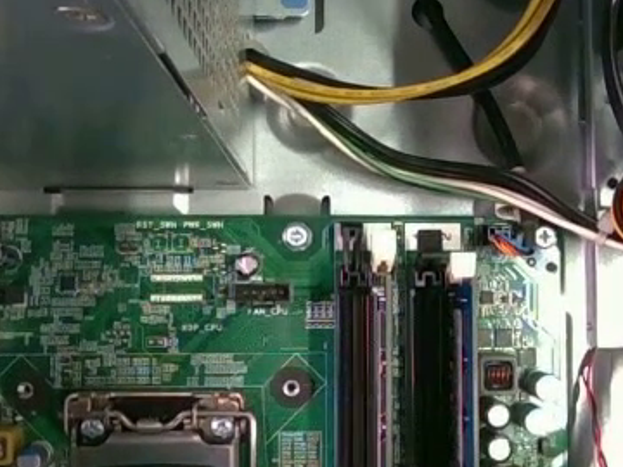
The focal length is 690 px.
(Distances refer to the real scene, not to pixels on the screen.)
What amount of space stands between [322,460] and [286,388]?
0.023 m

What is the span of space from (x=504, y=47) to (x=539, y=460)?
114 millimetres

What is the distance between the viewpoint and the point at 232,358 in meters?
0.198

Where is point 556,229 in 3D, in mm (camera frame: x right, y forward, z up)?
(72, 199, 1)

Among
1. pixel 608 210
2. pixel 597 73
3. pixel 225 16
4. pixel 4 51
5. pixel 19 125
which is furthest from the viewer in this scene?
pixel 597 73

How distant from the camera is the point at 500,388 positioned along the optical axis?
0.624 feet

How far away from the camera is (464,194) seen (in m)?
0.200

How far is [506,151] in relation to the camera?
210 millimetres

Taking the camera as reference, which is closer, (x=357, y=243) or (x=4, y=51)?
(x=4, y=51)

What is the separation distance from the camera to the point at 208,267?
200mm

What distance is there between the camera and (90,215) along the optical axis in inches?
7.94

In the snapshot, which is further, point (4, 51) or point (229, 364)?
point (229, 364)

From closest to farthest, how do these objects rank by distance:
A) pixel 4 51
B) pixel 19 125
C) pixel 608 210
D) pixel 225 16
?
pixel 4 51, pixel 19 125, pixel 225 16, pixel 608 210

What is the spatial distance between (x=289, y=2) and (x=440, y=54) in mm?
49

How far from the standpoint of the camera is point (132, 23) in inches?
2.95

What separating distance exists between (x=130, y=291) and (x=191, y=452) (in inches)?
1.91

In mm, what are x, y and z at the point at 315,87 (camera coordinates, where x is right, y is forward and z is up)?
(1, 181, 38)

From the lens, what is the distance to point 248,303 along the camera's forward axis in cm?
19.9

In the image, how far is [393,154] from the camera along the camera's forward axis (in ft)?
0.641

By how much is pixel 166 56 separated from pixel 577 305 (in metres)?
0.161

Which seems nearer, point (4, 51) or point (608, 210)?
point (4, 51)

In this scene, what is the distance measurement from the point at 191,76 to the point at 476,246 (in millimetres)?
117

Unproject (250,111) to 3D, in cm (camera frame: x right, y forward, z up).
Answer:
(-1.8, 20.0, 3.5)
